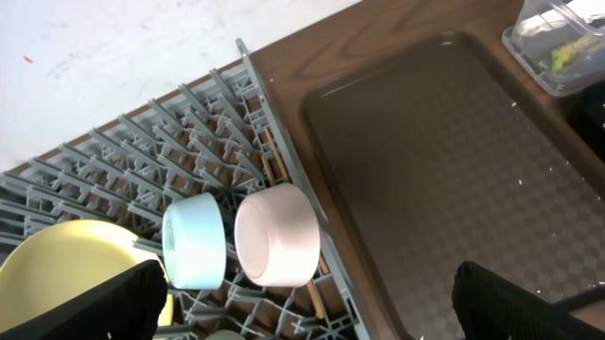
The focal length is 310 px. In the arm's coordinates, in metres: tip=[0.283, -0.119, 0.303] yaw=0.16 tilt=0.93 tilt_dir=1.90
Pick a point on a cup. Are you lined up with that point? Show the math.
Cup: pixel (278, 246)
Going straight down, the gripper lands at: (352, 307)
Offset right in the image ~ -0.066 m
Offset up in the image ~ 0.053 m
Image right, in the arm's axes = (cos(yaw), sin(yaw)) = (cos(0.16), sin(0.16)) = (0.987, 0.159)
Image up, in the arm's axes = (-sin(yaw), cos(yaw)) = (-0.159, 0.987)
Move = offset right * image right + offset up * image up = -0.066 * (0.987, 0.159) + 0.053 * (-0.159, 0.987) = (-0.074, 0.042) m
New position = tip + move = (0.283, -0.119) + (-0.074, 0.042) = (0.209, -0.077) m
Length of the move = sqrt((-0.074)**2 + 0.042**2) = 0.085 m
Lined up (within 0.02 m)? 0.085 >= 0.02, so no
